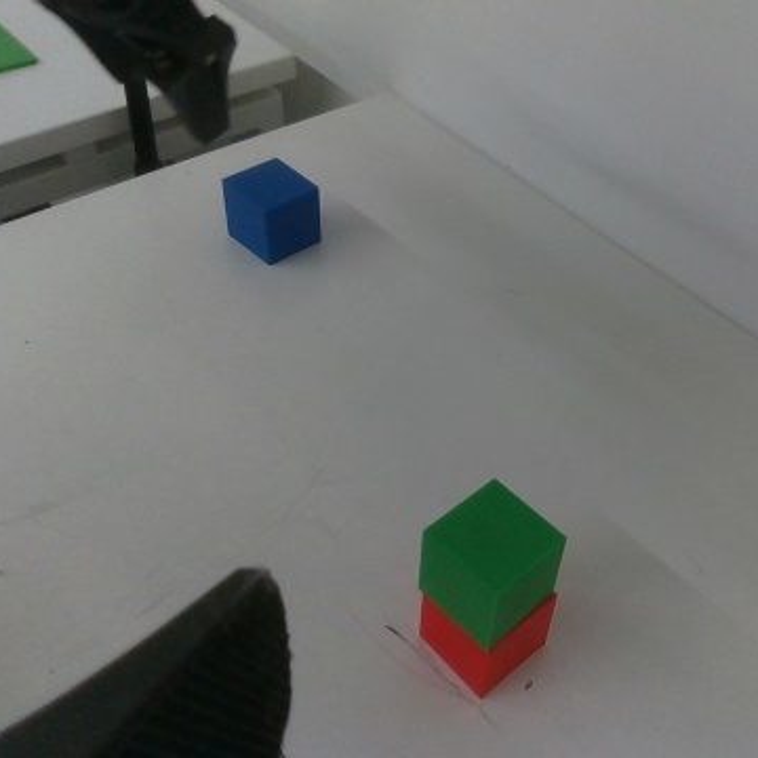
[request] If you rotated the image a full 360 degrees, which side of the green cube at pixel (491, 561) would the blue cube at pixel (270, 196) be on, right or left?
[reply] left
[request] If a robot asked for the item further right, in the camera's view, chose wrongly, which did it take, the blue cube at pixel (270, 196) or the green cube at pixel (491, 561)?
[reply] the blue cube
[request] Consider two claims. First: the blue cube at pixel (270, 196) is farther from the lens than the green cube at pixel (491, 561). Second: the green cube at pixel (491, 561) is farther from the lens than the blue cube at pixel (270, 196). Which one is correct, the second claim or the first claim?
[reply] the first claim
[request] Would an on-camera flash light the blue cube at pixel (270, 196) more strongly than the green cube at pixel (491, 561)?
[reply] no
